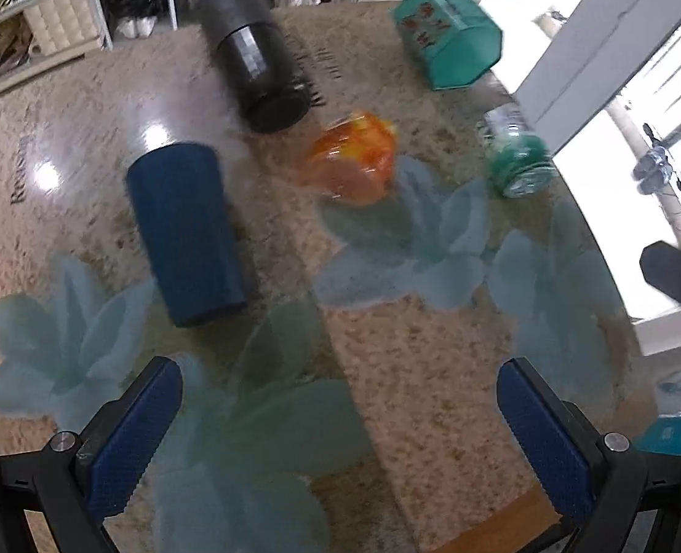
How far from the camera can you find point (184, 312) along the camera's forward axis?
22.0 cm

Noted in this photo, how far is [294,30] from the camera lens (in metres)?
0.375

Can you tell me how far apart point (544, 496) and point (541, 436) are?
0.927 feet

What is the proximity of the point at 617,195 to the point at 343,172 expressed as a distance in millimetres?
1829

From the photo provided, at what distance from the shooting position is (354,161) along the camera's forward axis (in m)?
0.258

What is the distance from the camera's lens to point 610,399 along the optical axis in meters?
0.308

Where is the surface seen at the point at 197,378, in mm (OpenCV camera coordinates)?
(-105, 76, 257)

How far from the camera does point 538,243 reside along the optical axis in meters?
0.344

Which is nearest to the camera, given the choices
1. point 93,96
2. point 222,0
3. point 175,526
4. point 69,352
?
point 175,526

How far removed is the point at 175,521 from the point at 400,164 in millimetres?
362

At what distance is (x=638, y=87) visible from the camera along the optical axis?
4.913 ft

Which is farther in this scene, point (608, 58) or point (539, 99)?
point (539, 99)

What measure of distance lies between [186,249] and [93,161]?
17.6 cm

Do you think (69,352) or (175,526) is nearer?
(175,526)

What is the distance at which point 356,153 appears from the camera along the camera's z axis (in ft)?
0.853

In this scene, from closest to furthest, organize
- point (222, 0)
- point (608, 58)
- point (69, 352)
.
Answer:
point (69, 352) < point (222, 0) < point (608, 58)

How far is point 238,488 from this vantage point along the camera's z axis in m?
0.238

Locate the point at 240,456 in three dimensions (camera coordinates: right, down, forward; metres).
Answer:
(-0.072, 0.132, 0.246)

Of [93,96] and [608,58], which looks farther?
[608,58]

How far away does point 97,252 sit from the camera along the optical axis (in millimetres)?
268

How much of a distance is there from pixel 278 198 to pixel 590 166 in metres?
1.773

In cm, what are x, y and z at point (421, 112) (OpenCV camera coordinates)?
(8.5, -17.2, 36.6)

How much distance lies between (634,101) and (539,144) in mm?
2203
